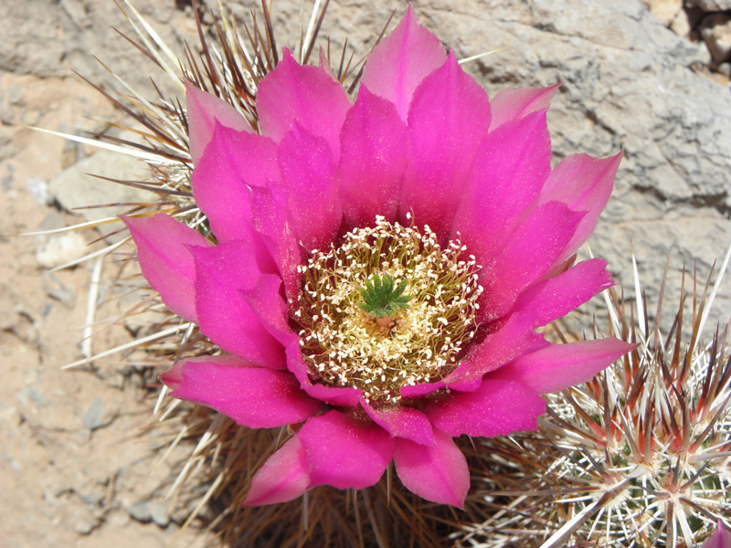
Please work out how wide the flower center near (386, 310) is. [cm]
Probably around 3.1 centimeters.
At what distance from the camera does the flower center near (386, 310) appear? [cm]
Roughly 15.2 centimeters from the viewpoint.
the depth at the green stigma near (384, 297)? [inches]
Its depth is about 6.0 inches.
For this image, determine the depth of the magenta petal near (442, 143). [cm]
About 15.0 centimeters.
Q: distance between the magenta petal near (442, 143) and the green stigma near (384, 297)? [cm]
Around 2.5 centimeters, point to point.
